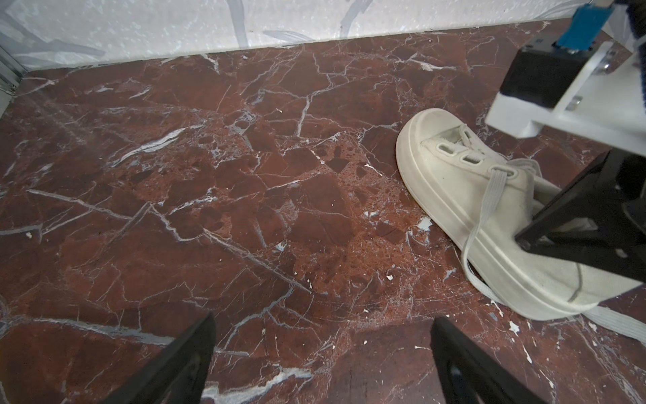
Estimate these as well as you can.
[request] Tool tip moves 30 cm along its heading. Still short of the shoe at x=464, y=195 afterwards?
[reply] nope
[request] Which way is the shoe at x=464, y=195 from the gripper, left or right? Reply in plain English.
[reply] I'd say right.
